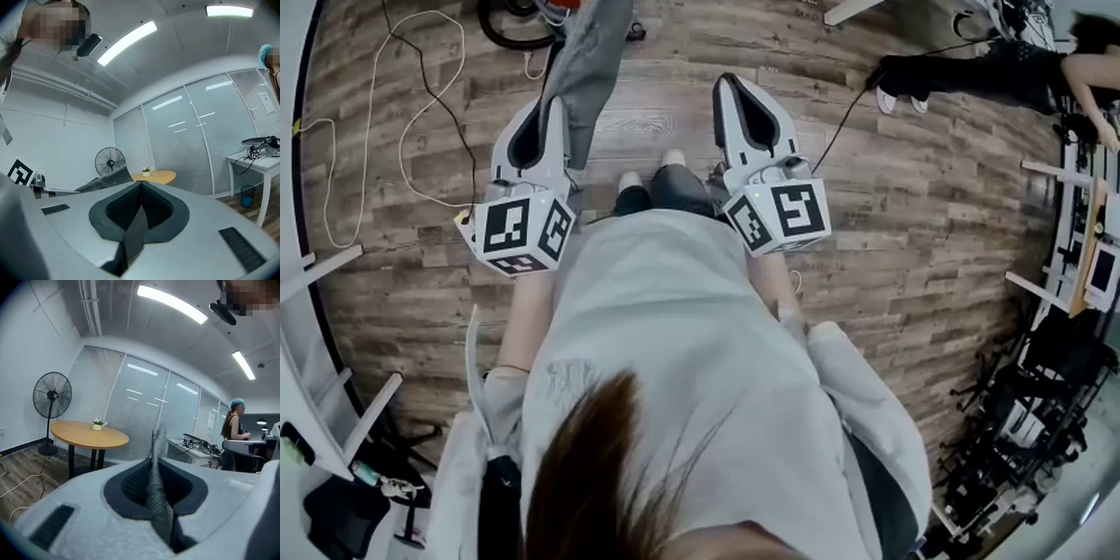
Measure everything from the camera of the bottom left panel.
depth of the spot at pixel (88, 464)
Approx. 1.36 m
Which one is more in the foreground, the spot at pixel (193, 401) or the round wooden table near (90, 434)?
The round wooden table near (90, 434)
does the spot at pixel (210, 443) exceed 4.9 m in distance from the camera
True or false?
False
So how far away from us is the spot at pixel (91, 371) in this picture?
Approx. 1.50 m
